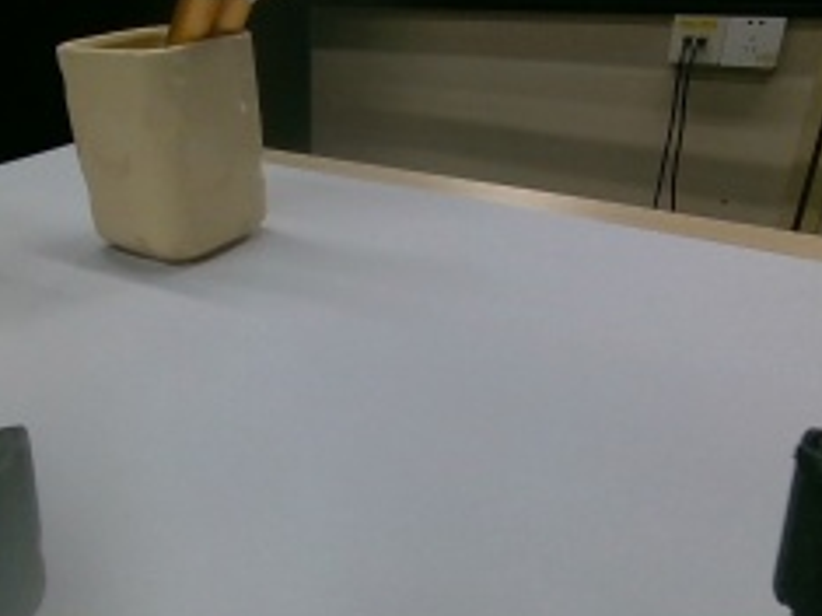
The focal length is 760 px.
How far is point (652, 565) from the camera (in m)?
0.208
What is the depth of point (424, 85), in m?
1.575
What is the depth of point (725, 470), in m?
0.241
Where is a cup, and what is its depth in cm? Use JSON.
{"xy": [162, 99], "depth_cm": 36.3}
